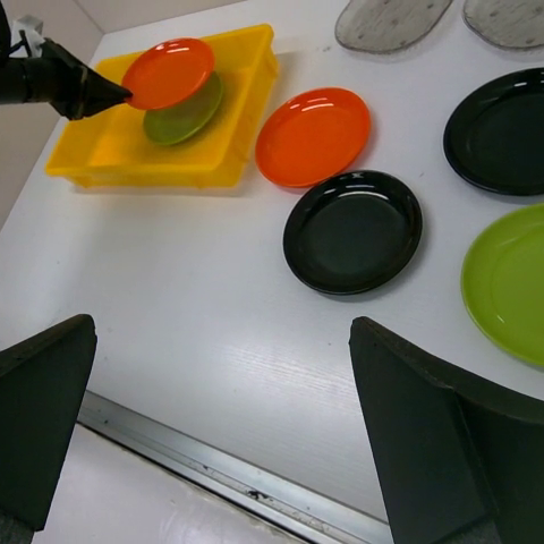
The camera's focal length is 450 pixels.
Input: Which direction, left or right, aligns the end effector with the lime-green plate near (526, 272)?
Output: Right.
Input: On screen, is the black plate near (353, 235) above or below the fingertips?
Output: Above.
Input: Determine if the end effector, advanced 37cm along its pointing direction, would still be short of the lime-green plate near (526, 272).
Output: No.
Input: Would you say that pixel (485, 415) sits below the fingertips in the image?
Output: Yes.
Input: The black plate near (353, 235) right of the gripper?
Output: Yes.
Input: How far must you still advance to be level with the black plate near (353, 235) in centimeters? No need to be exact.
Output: 26cm.
